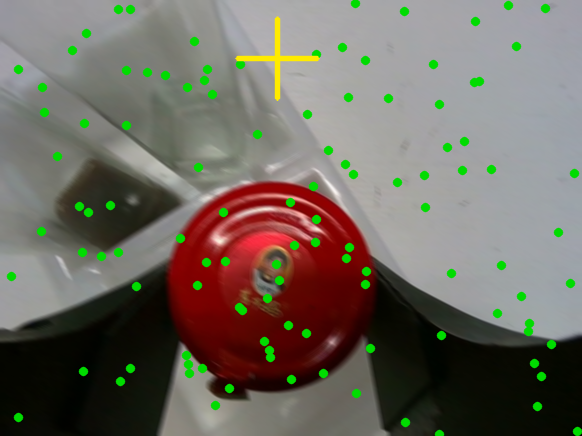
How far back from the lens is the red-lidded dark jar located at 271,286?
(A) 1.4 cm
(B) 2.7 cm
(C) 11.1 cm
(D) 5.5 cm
(C)
